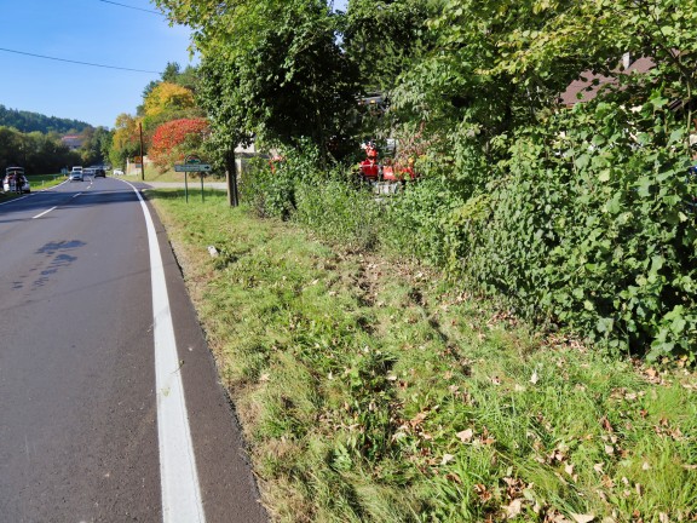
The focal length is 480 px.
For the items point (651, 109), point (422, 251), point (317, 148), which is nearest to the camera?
point (651, 109)

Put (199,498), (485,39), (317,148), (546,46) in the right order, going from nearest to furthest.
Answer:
(199,498), (546,46), (485,39), (317,148)

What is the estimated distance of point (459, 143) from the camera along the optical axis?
209 inches

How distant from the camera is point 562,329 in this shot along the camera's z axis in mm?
4108

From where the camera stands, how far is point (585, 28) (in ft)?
13.2

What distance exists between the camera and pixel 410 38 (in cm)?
1077

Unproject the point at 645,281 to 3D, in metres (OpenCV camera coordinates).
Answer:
(2.01, 0.14, 3.17)

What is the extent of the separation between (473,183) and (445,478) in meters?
3.51

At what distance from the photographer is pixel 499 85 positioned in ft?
17.7

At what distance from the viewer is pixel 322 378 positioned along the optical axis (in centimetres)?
366

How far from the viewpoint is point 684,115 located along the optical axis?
395 centimetres

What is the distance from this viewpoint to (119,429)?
123 inches

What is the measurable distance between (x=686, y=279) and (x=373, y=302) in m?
2.96

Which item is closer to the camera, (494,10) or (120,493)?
(120,493)

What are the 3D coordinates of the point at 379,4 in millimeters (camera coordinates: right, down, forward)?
(633, -5231, 9689)

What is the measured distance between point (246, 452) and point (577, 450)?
1902mm

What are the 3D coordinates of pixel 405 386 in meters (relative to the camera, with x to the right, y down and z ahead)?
(0.42, 0.92, 3.49)

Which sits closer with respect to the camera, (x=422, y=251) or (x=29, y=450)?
(x=29, y=450)

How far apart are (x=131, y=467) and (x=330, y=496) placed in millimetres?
1180

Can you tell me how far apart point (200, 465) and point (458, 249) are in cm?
338

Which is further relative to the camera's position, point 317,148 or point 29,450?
point 317,148

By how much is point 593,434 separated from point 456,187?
3271 millimetres

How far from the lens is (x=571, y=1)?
4.49m
